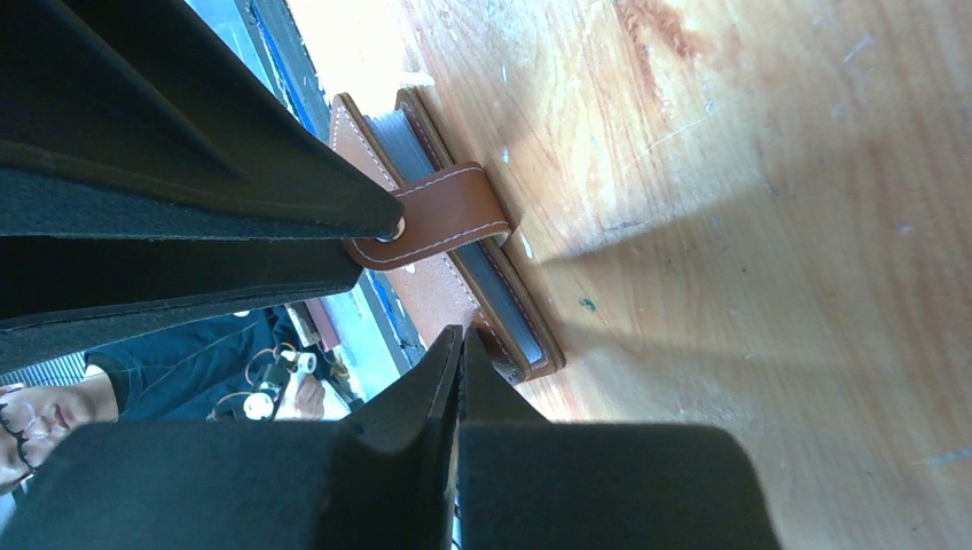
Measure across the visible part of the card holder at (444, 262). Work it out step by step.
Physical size ≈ 3.9 cm
Opposite edges: (368, 268), (501, 209)
Size in the image = sqrt((501 - 368)^2 + (268 - 209)^2) = 145 px
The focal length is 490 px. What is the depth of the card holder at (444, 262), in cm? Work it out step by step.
Distance = focal length * physical size / size in the image = 490 * 3.9 / 145 = 13.2 cm
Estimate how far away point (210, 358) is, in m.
1.089
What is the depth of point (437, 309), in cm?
16.6
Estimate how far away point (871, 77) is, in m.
0.055
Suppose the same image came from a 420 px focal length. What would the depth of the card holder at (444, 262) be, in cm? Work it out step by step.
Distance = focal length * physical size / size in the image = 420 * 3.9 / 145 = 11.3 cm
